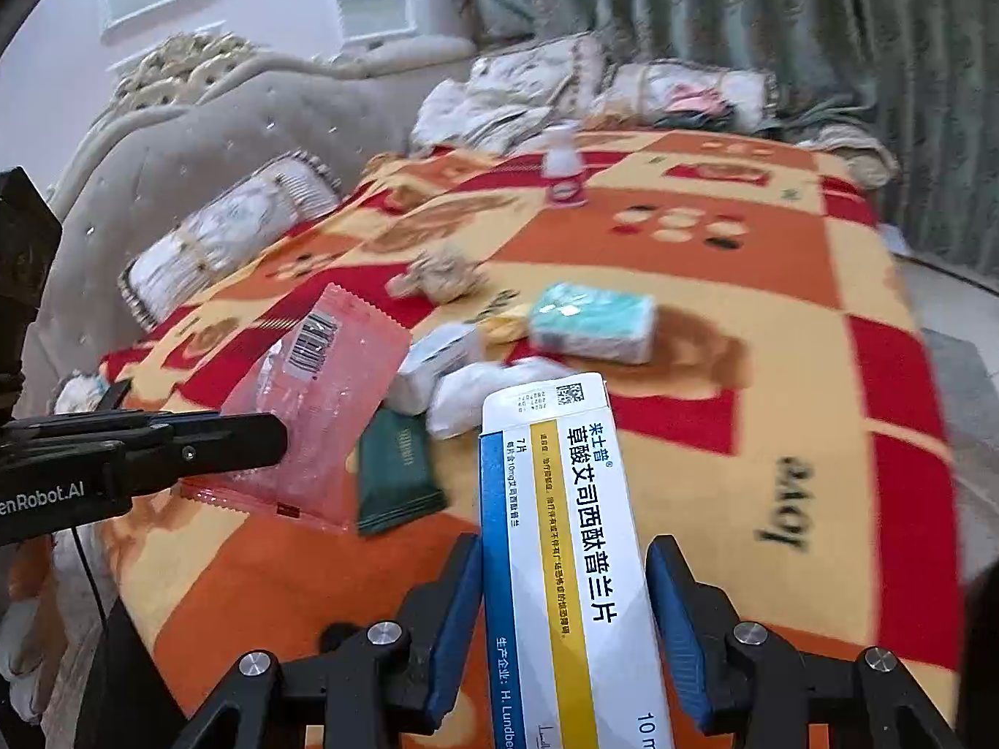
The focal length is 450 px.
- Longest side of the teal tissue pack located at x=595, y=321 — how long in centimeters?
- 7.9 centimeters
- Of the upright small white bottle located at x=563, y=167 and the dark green sachet located at x=397, y=474, which one is farther from the camera?
- The upright small white bottle
